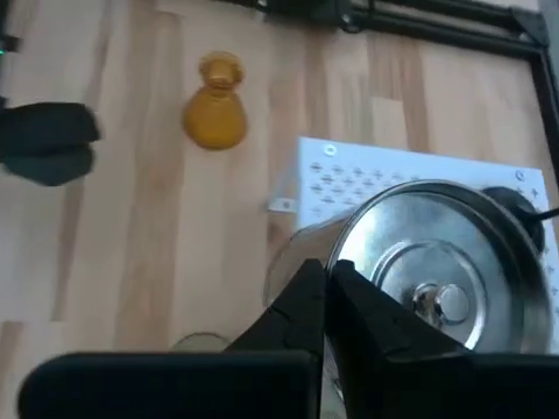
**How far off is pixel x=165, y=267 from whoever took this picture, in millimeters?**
Depth: 358 mm.

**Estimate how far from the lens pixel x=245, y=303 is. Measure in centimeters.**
Somewhere near 36.4 cm.

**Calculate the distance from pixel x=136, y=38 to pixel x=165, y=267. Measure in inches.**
About 10.1 in.

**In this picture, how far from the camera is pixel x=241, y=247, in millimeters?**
380 mm, roughly.

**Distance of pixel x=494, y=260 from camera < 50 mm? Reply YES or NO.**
NO.

